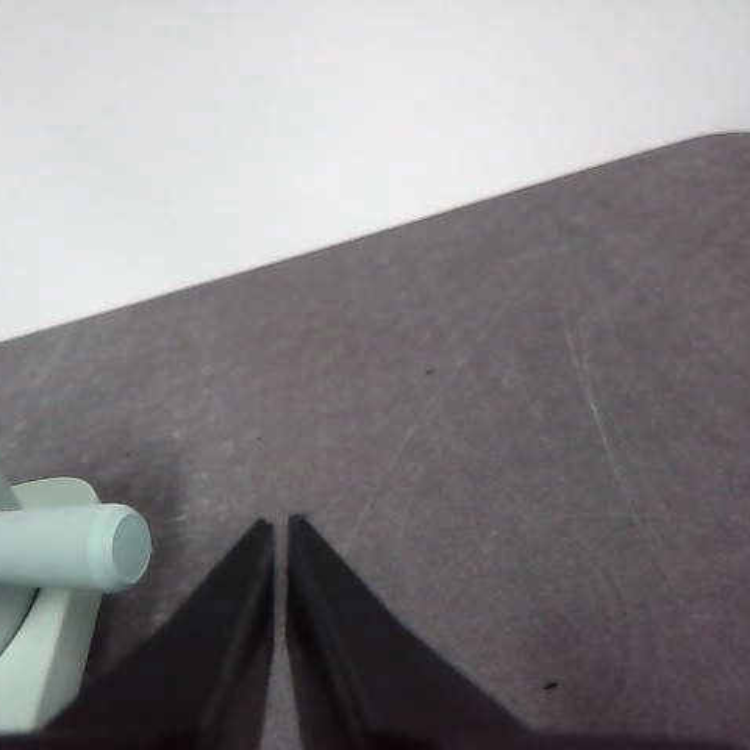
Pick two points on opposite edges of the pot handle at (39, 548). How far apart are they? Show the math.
True size ≈ 2.9 cm
Edges: (39, 508), (39, 586)
Size in the image = 586 - 508 = 78 px
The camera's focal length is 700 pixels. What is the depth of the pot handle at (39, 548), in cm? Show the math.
Distance from the camera = focal length * true size / size in the image = 700 * 2.9 / 78 = 26.0 cm
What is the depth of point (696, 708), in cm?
25.7
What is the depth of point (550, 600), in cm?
31.3
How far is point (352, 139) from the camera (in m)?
0.701
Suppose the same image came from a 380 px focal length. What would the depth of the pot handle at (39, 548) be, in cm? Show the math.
Distance from the camera = focal length * true size / size in the image = 380 * 2.9 / 78 = 14.1 cm
